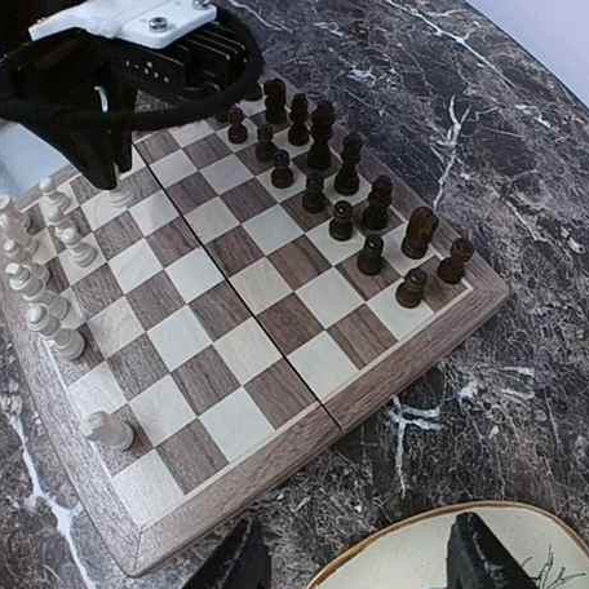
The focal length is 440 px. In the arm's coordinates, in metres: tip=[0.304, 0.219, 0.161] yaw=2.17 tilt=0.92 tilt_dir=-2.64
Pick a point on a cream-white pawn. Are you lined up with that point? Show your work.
Cream-white pawn: at (23, 280)
Going straight down, the gripper lands at: (323, 525)
Gap right in the picture ≈ -0.173 m
Gap up in the picture ≈ 0.106 m
Picture right, in the arm's axes = (cos(yaw), sin(yaw)) = (cos(2.17), sin(2.17)) = (-0.564, 0.826)
Picture up, in the arm's axes = (-sin(yaw), cos(yaw)) = (-0.826, -0.564)
Move = gap right × picture right + gap up × picture up = -0.173 × (-0.564, 0.826) + 0.106 × (-0.826, -0.564) = (0.010, -0.203) m
Target = tip + move = (0.304, 0.219) + (0.010, -0.203) = (0.314, 0.016) m
Length of the move = √(0.010² + (-0.203)²) = 0.203 m
Lined up (within 0.02 m)? 0.203 ≥ 0.02, so no
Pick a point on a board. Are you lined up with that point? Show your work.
Board: at (244, 345)
Going straight down, the gripper lands at: (323, 525)
Gap right in the picture ≈ -0.048 m
Gap up in the picture ≈ 0.096 m
Picture right, in the arm's axes = (cos(yaw), sin(yaw)) = (cos(2.17), sin(2.17)) = (-0.564, 0.826)
Picture up, in the arm's axes = (-sin(yaw), cos(yaw)) = (-0.826, -0.564)
Move = gap right × picture right + gap up × picture up = -0.048 × (-0.564, 0.826) + 0.096 × (-0.826, -0.564) = (-0.052, -0.094) m
Target = tip + move = (0.304, 0.219) + (-0.052, -0.094) = (0.252, 0.125) m
Length of the move = √((-0.052)² + (-0.094)²) = 0.107 m
Lined up (within 0.02 m)? 0.107 ≥ 0.02, so no
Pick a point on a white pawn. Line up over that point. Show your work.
White pawn: at (101, 426)
Going straight down, the gripper lands at: (323, 525)
Gap right in the picture ≈ -0.118 m
Gap up in the picture ≈ 0.040 m
Picture right, in the arm's axes = (cos(yaw), sin(yaw)) = (cos(2.17), sin(2.17)) = (-0.564, 0.826)
Picture up, in the arm's axes = (-sin(yaw), cos(yaw)) = (-0.826, -0.564)
Move = gap right × picture right + gap up × picture up = -0.118 × (-0.564, 0.826) + 0.040 × (-0.826, -0.564) = (0.034, -0.120) m
Target = tip + move = (0.304, 0.219) + (0.034, -0.120) = (0.338, 0.099) m
Length of the move = √(0.034² + (-0.120)²) = 0.125 m
Lined up before moving (within 0.02 m)? 0.125 ≥ 0.02, so no
